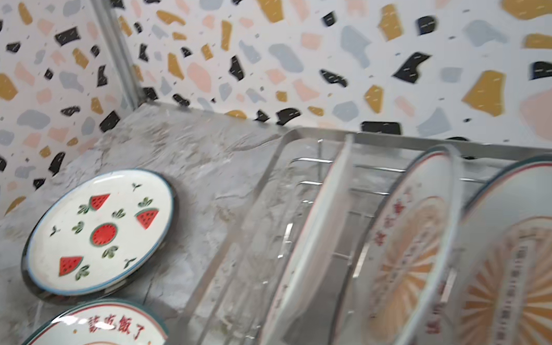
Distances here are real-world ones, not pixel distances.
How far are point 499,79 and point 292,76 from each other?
0.255 m

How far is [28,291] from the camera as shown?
1.301ft

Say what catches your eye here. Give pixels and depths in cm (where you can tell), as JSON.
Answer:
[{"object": "dish rack", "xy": [406, 142]}, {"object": "standing plates", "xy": [531, 292], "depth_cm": 24.4}]

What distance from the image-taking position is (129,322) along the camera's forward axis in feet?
1.098

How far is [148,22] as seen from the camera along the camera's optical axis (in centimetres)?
64.5

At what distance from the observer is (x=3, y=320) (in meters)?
0.368

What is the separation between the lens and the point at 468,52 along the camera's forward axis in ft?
1.520

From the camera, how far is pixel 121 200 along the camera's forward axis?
1.585 feet

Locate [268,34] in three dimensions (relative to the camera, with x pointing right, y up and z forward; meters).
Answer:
(-0.016, 0.201, 0.555)

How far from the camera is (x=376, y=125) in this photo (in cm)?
56.9

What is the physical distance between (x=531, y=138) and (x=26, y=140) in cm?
77.1

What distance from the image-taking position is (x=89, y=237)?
434mm

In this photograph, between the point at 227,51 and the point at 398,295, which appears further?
the point at 227,51

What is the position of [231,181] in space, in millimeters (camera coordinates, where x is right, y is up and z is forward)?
(-70, -13, 518)

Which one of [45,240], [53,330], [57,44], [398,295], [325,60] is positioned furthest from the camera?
[57,44]

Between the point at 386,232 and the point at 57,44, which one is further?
the point at 57,44

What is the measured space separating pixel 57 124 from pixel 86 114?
71 millimetres

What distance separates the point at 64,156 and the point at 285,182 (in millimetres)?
481
